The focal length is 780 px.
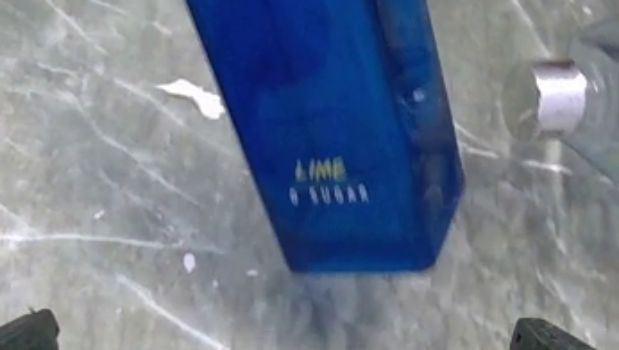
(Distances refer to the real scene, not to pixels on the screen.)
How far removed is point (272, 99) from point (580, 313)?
212 mm

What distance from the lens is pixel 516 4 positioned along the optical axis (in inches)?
17.20

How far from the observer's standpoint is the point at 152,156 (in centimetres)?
36.9

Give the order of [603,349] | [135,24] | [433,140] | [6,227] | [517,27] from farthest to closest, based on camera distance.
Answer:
[517,27], [135,24], [603,349], [6,227], [433,140]

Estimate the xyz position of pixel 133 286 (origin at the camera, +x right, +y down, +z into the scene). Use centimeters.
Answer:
(-7.9, 5.0, 34.4)

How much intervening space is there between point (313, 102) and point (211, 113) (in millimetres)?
145

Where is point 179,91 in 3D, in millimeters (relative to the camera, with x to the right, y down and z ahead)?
(-63, -40, 384)

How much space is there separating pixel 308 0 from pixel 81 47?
192mm

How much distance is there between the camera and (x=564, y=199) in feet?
1.302

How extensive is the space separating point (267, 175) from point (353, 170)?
0.100 ft

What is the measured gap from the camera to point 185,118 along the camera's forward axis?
14.91 inches

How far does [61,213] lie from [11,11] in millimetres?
108

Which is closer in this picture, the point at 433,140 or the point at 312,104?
the point at 312,104

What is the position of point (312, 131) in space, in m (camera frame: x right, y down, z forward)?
(0.001, -0.014, 0.251)

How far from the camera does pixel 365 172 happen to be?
25.5 centimetres

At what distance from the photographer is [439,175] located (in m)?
0.278

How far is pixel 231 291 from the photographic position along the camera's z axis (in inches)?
13.80

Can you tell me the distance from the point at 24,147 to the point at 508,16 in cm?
26.2

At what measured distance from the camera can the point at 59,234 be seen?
0.348 m

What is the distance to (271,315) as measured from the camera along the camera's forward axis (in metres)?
0.350

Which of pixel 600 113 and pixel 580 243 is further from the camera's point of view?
pixel 580 243

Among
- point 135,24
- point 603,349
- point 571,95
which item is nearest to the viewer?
point 571,95

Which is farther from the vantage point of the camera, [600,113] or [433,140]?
[600,113]
